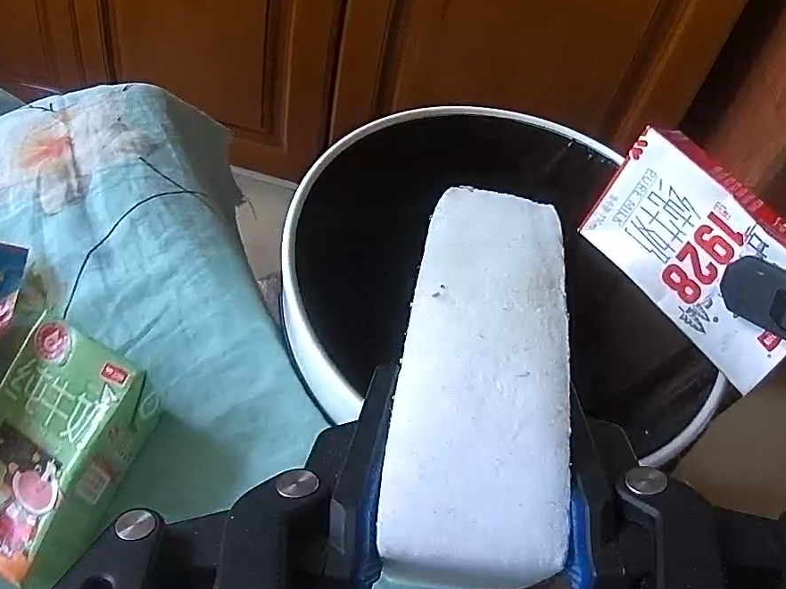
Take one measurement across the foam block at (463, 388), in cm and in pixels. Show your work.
Actual span ≈ 3.1 cm
Endpoints: (397, 383), (570, 398)
Apparent span = √((570 − 397)² + (398 − 383)²) = 174 px
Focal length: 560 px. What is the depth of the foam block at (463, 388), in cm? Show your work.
Depth = focal length × actual span ÷ apparent span = 560 × 3.1 ÷ 174 = 10.0 cm
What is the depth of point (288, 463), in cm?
16.9
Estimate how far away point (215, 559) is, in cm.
6.5
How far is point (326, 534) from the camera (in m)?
0.073
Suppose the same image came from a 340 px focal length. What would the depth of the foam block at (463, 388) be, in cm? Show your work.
Depth = focal length × actual span ÷ apparent span = 340 × 3.1 ÷ 174 = 6.1 cm
